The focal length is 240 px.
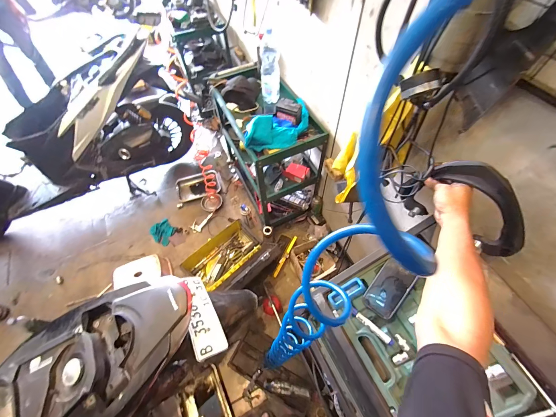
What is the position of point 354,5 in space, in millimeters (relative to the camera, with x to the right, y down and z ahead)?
(224, -592, 708)

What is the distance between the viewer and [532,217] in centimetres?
51.6

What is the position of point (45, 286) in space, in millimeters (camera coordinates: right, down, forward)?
(-1602, 535, 1674)

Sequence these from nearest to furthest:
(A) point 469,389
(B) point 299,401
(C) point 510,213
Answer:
(A) point 469,389 → (C) point 510,213 → (B) point 299,401

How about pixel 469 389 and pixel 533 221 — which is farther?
pixel 533 221

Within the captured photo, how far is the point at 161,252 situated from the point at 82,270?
0.54 meters

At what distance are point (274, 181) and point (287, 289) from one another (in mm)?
672

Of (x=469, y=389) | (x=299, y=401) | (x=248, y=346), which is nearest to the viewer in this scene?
(x=469, y=389)

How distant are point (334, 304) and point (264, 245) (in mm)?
886

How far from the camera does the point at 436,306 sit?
0.33m

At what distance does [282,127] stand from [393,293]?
2.612 ft

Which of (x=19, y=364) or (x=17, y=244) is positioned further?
(x=17, y=244)

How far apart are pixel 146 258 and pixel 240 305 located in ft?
2.74

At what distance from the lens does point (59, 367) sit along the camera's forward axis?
0.65 meters

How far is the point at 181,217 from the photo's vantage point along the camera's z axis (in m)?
1.84

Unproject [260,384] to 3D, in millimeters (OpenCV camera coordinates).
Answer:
(-88, 911, 1255)

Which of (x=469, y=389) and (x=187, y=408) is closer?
(x=469, y=389)

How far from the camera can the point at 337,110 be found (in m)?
1.01

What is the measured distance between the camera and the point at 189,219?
1.83 metres

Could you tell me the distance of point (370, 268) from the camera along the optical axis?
0.67 meters

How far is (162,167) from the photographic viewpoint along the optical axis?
2.12 metres

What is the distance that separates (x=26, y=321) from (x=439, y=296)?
2.00 m

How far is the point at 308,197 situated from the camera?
1693mm
